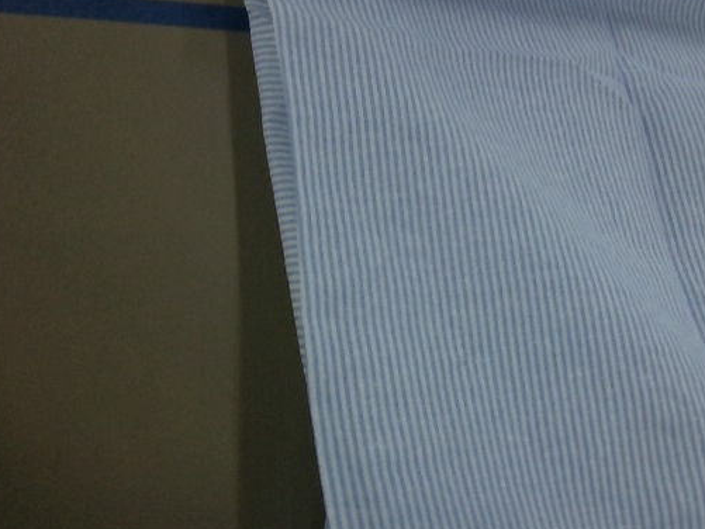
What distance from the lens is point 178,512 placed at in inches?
6.80

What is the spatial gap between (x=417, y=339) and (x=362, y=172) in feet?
0.17

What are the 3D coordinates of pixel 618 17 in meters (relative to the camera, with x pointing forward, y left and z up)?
(0.234, -0.096, 0.090)

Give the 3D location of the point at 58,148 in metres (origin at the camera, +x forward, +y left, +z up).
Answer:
(0.198, 0.086, 0.034)

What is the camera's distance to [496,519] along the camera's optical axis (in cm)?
16.5

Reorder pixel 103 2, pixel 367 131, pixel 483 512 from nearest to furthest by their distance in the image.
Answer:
pixel 483 512 < pixel 367 131 < pixel 103 2

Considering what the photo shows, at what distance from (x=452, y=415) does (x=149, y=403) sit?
82mm

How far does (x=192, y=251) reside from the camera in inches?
7.69

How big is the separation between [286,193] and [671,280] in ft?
0.41

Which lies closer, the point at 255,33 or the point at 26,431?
the point at 26,431

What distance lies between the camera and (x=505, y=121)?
0.693 feet

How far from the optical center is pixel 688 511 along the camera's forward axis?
6.76 inches

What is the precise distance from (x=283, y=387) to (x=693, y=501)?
4.61 inches

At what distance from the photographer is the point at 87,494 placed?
171 mm

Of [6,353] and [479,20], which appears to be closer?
[6,353]

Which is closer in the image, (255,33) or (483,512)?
(483,512)

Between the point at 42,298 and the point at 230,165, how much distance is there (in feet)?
0.21

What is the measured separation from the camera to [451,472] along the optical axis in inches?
6.55

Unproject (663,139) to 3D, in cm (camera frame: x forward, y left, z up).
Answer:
(22.3, -10.8, 4.3)

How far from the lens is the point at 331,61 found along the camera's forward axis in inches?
7.88

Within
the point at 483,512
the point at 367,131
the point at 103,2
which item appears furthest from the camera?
the point at 103,2

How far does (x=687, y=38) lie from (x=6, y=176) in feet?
0.78

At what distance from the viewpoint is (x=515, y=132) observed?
0.21 meters
